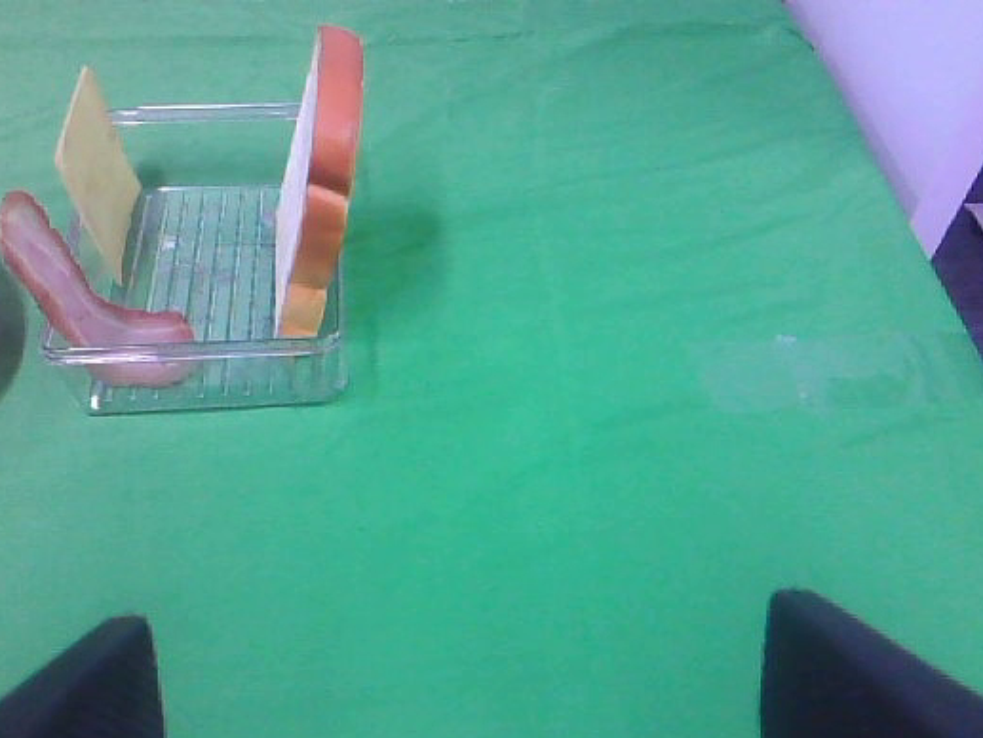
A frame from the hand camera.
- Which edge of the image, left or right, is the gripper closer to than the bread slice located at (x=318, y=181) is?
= right
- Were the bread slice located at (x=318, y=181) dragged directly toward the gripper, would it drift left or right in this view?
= right
